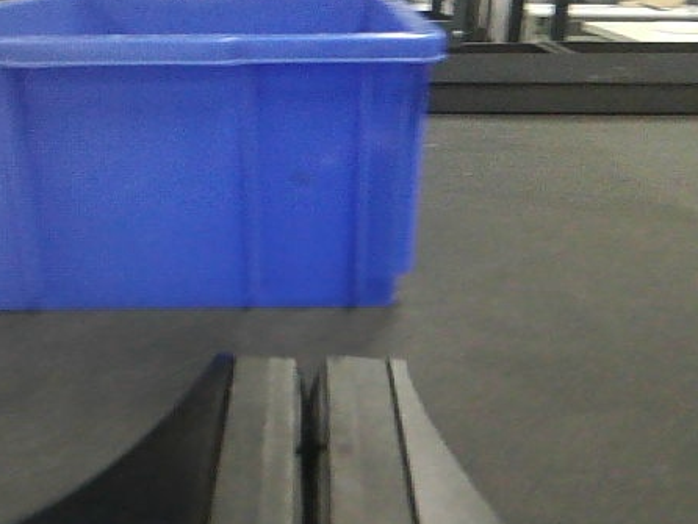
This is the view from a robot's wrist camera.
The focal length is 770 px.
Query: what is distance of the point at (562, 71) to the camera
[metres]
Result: 1.053
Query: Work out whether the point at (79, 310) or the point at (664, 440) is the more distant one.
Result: point at (79, 310)
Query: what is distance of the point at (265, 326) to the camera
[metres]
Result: 0.469
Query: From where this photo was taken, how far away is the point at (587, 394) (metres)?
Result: 0.417
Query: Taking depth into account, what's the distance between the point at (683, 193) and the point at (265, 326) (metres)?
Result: 0.478
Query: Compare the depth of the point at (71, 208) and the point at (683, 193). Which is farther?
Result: point at (683, 193)
